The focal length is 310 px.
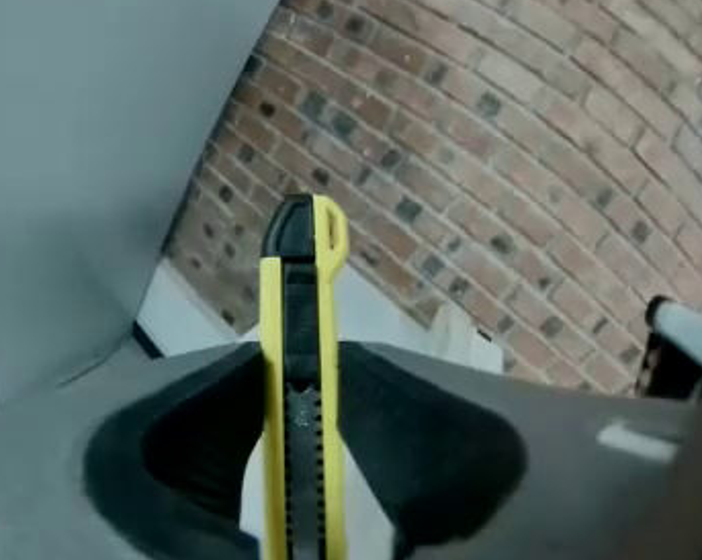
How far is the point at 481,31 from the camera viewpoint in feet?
1.34

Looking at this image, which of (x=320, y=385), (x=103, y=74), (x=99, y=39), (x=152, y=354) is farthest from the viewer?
(x=152, y=354)

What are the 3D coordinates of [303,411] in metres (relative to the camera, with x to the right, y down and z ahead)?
(-0.016, 0.049, 0.113)

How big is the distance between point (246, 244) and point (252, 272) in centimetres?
7.5

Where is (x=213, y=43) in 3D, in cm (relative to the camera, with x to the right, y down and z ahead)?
(-22.0, -38.2, 37.4)

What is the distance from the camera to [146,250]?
2.221ft

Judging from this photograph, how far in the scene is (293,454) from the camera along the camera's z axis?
0.361 ft

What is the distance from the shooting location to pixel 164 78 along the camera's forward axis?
0.35 metres

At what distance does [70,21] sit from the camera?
171 millimetres

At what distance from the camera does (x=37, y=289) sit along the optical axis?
43.1cm

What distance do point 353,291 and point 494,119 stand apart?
404 millimetres

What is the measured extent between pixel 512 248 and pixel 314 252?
1.764ft

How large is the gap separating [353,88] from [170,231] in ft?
2.09

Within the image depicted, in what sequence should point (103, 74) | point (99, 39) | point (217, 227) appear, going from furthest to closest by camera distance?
1. point (217, 227)
2. point (103, 74)
3. point (99, 39)

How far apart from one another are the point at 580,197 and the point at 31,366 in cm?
126.0

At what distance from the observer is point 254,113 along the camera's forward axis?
1.901ft

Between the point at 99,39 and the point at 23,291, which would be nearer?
the point at 99,39

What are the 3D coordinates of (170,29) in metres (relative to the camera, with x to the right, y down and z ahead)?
(-0.247, -0.341, 0.289)

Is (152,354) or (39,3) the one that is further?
(152,354)

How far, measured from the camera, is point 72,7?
0.525ft

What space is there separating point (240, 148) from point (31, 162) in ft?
1.43

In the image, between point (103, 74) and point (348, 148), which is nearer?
point (103, 74)

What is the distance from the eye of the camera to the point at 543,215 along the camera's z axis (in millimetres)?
513
